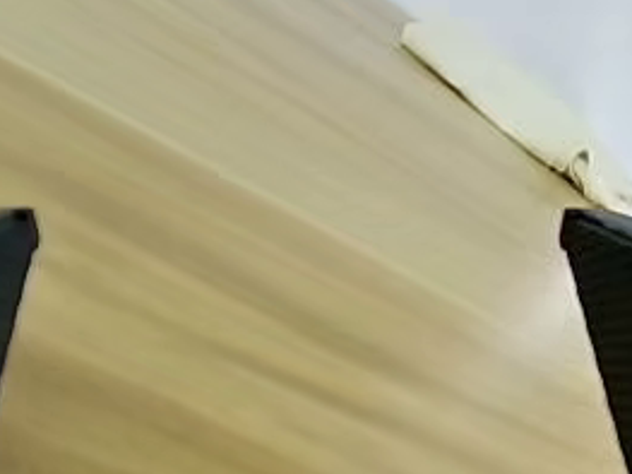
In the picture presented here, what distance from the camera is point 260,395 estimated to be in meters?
0.166

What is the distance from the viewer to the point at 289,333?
192 mm

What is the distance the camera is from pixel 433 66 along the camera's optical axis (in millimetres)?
570

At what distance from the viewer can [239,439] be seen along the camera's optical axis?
0.153 metres

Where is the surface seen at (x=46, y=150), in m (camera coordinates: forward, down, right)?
(0.178, -0.022, -0.069)

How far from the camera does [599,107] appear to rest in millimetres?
766

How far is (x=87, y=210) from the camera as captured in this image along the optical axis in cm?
17.3

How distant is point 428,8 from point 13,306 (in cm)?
63.7

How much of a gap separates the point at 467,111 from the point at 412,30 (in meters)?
0.081

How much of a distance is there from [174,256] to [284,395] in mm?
43

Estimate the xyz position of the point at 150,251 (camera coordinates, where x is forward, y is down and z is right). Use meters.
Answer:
(0.177, 0.004, -0.041)

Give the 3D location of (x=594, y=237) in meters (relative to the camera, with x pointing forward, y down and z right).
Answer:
(0.095, 0.000, 0.034)

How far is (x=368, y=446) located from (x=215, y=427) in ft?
0.146

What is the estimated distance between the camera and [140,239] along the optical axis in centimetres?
17.8

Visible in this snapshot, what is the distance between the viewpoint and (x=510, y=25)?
2.309 feet

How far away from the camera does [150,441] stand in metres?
0.137
